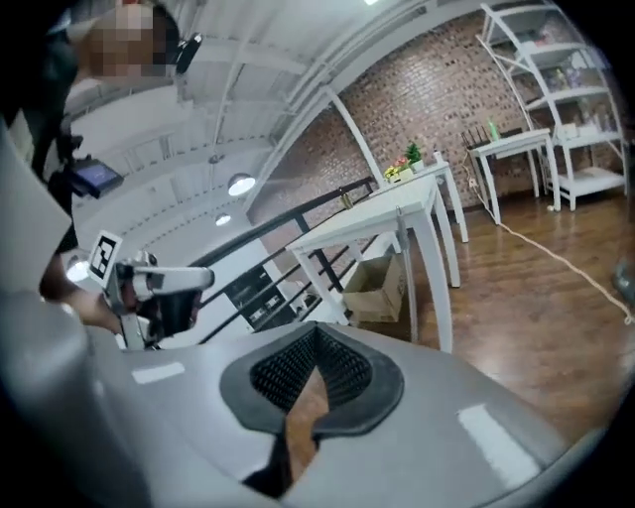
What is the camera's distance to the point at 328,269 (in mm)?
1304

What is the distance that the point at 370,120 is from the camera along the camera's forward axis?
1.589m

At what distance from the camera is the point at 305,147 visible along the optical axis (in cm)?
245.0

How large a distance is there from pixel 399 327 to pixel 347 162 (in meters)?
2.285

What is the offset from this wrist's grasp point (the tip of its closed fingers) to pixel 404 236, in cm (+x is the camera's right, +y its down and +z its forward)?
(23.5, -9.0, 25.9)

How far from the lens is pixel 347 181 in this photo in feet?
7.571

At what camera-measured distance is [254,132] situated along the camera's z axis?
2372 mm

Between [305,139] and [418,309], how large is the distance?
2977 mm

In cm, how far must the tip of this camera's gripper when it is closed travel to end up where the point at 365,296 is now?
83.6

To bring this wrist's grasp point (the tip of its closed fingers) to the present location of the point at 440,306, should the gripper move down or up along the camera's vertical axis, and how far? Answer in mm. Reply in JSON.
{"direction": "down", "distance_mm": 145}

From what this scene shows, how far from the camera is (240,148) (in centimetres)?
236.9

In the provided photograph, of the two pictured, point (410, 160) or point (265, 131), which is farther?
point (265, 131)

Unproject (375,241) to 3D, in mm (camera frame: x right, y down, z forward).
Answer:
(760, -117, 1913)

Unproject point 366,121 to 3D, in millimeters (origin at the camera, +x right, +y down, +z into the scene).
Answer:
(662, -1760, 1627)

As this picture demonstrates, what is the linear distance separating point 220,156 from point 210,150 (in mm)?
525

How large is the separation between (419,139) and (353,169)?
1.026 m

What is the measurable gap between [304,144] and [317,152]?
1.178 feet

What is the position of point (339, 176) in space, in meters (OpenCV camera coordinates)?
(0.364, -1.241, 2.346)

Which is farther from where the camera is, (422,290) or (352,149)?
(352,149)

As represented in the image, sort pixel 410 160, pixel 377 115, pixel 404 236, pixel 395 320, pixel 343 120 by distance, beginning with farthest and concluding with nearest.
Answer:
pixel 343 120 > pixel 377 115 > pixel 410 160 > pixel 395 320 > pixel 404 236

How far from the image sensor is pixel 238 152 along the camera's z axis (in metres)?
2.344

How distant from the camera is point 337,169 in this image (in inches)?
90.65

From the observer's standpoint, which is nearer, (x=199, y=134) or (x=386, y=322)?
(x=386, y=322)

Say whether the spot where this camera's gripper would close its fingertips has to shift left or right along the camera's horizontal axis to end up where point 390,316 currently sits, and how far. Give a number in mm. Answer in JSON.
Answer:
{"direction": "right", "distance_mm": 466}

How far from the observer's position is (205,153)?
196.4 cm

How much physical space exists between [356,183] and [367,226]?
1.546 meters

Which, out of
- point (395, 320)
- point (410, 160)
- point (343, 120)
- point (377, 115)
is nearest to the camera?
point (395, 320)
